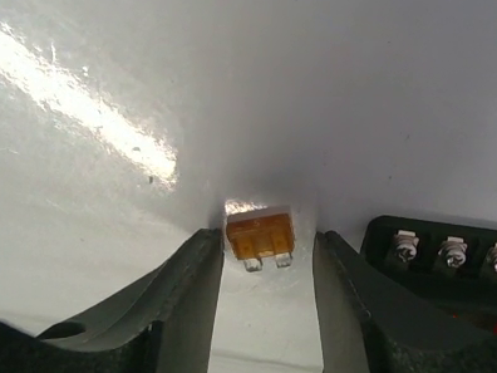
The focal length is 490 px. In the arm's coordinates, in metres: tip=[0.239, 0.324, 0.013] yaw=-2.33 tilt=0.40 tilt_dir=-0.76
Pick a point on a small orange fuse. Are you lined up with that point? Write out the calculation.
Small orange fuse: pixel (260, 234)
Going straight down, the gripper lands at: (257, 239)
Offset right in the image ≈ 0.001 m
Offset up in the image ≈ 0.006 m
Image right, in the arm's axes = (cos(yaw), sin(yaw)) = (cos(-2.33), sin(-2.33)) = (-0.688, -0.725)
Image up, in the arm's axes = (-sin(yaw), cos(yaw)) = (0.725, -0.688)
Move = offset right * image right + offset up * image up = 0.001 * (-0.688, -0.725) + 0.006 * (0.725, -0.688) = (0.004, -0.005) m
Goal = tip + move = (0.239, 0.324) + (0.004, -0.005) = (0.243, 0.319) m
Distance to move = sqrt(0.004^2 + (-0.005)^2) = 0.006 m
Lined up (within 0.02 m)? 0.006 < 0.02, so yes
